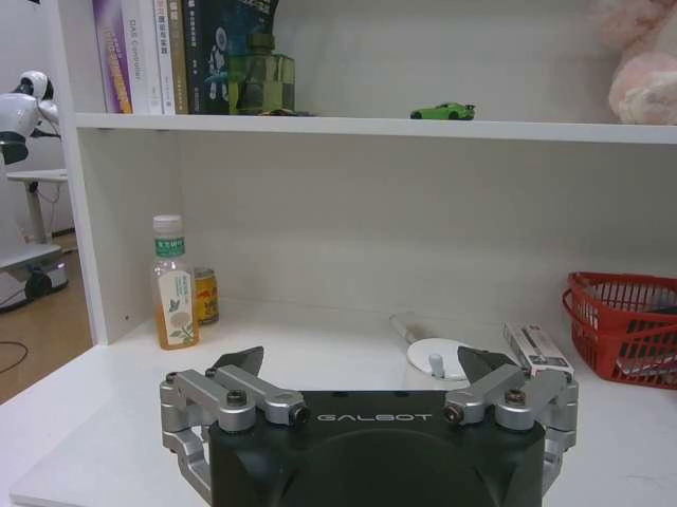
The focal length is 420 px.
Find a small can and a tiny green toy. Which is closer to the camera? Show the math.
Small can: at (205, 279), depth ≈ 70.3 cm
Tiny green toy: at (450, 110), depth ≈ 51.9 cm
Depths: 51.9 < 70.3
Answer: tiny green toy
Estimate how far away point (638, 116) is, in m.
0.458
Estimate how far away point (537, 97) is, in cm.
65.0
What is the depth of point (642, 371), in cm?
57.1
